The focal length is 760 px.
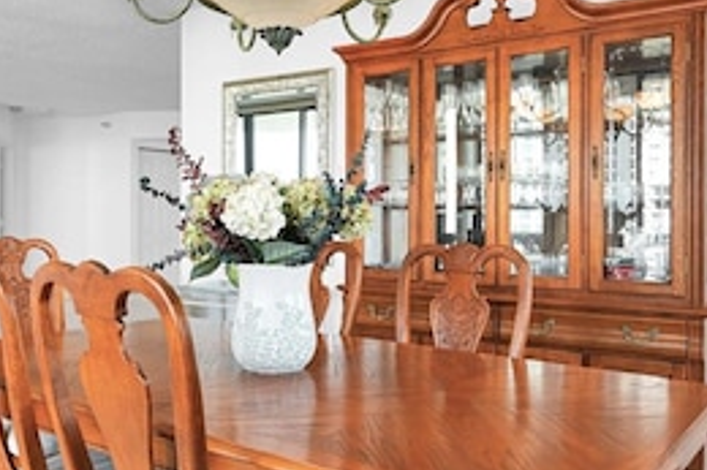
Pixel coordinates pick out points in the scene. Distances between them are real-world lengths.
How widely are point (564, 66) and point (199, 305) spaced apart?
260cm

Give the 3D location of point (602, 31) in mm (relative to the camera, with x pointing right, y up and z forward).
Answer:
(910, 765, 2961)

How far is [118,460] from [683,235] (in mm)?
2261

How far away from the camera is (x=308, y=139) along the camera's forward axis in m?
4.24

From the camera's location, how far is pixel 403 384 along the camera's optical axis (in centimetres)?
171

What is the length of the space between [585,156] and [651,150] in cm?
22

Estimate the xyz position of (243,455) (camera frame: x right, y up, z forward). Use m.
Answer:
(-0.18, -0.35, 1.20)

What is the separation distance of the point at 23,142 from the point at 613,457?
9.23 metres

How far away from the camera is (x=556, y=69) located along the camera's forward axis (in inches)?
122

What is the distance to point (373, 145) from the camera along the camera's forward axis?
3565mm

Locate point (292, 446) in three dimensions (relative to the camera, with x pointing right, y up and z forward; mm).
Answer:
(-103, -337, 1216)

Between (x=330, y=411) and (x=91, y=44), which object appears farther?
(x=91, y=44)

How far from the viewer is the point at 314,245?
5.49 ft

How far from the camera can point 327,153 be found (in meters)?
4.13

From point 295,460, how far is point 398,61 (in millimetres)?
2519

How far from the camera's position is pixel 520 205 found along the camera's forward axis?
3186 mm

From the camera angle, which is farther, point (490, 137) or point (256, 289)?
point (490, 137)

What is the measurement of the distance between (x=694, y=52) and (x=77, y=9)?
3515 millimetres

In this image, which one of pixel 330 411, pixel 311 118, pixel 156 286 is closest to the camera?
pixel 156 286

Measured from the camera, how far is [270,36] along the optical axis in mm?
2187

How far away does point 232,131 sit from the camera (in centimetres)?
452

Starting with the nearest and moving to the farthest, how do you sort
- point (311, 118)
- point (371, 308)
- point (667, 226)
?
point (667, 226), point (371, 308), point (311, 118)

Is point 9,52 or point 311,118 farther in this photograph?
point 9,52
